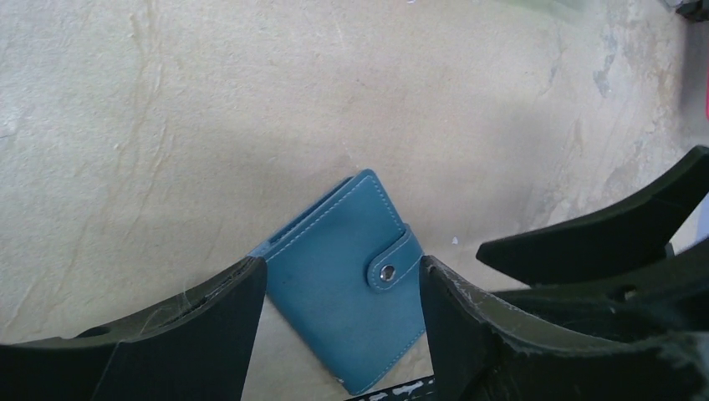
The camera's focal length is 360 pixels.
how much left or right till im lined up with the small metal snap
No need to be exact.

That's 2 cm to the right.

How far ahead of the fingertips, along the gripper's axis, is the card holder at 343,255? No need to be exact.

Roughly 2 cm ahead of the tips.

aim check on the card holder, tolerance 5 cm

yes

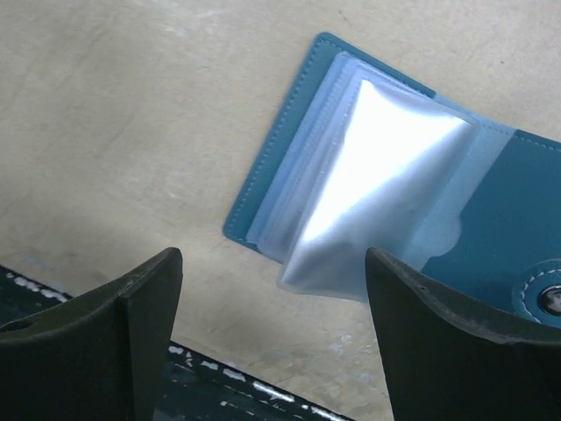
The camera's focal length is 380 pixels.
how much left or right till im lined up with the wallet at 544,224
No need to be exact.

That's 10 cm to the right.

